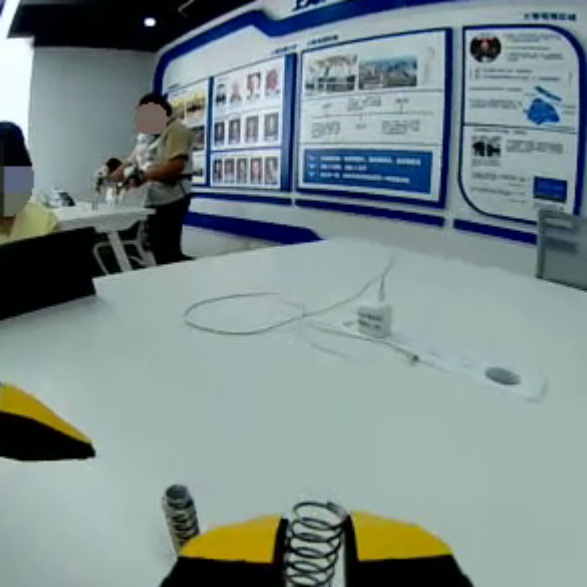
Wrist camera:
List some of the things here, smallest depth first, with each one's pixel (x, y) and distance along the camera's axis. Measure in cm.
white power strip: [529, 385]; 40.1 cm
white power adapter: [373, 319]; 49.9 cm

